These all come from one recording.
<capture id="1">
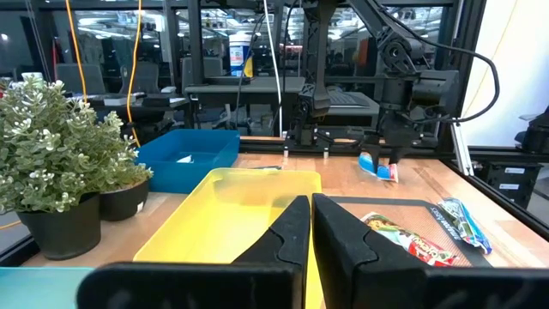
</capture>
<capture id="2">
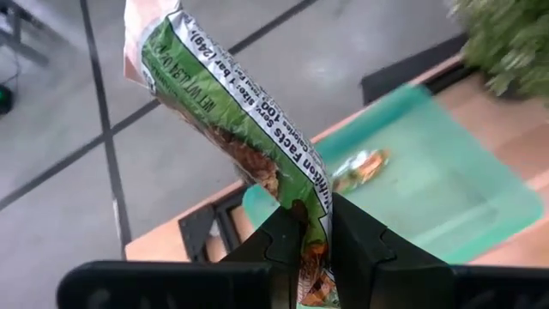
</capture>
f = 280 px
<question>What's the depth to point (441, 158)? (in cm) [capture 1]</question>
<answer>About 73.2 centimetres</answer>
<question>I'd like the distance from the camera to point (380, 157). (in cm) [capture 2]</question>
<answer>About 34.5 centimetres</answer>
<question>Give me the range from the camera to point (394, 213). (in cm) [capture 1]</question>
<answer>About 47.4 centimetres</answer>
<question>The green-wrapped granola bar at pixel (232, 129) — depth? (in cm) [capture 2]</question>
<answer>About 7.4 centimetres</answer>
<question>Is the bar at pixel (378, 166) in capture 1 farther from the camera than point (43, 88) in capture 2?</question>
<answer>No</answer>
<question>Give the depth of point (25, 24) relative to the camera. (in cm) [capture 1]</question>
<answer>About 338.9 centimetres</answer>
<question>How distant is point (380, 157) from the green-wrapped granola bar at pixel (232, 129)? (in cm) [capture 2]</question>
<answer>About 30.5 centimetres</answer>
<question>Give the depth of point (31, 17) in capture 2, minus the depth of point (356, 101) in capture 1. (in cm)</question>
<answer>117.7 centimetres</answer>
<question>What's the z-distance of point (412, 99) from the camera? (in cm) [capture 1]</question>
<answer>About 51.9 centimetres</answer>
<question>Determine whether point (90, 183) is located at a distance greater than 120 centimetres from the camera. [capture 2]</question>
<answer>Yes</answer>
